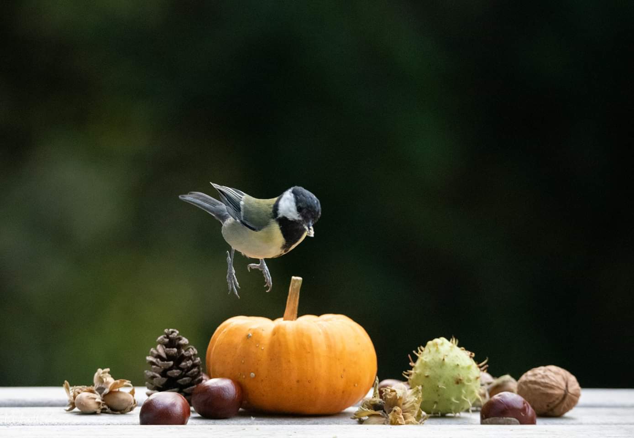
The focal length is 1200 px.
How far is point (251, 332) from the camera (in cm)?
78.7
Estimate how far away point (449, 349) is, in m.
0.794
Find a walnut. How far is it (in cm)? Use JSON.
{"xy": [549, 390], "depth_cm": 82.1}
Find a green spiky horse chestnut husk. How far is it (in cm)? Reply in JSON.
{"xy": [446, 376], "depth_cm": 78.9}
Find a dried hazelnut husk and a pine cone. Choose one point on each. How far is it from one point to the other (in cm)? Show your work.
Dried hazelnut husk: pixel (392, 406), depth ≈ 75.0 cm
Pine cone: pixel (173, 366), depth ≈ 81.8 cm
Gap across the image ≈ 14.7 cm
Depth gap = 81.8 - 75.0 = 6.8 cm
Straight-line distance = √(gap across the image² + depth gap²) = √(14.7² + 6.8²) = 16.2 cm
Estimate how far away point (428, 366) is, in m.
0.793
